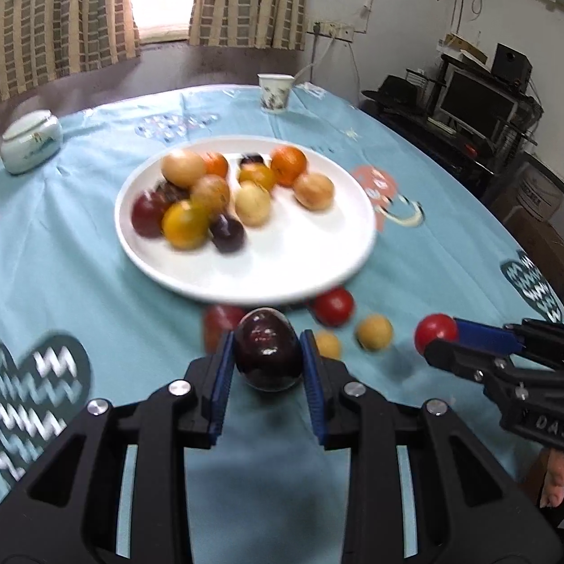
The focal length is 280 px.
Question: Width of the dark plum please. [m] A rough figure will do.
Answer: 0.03 m

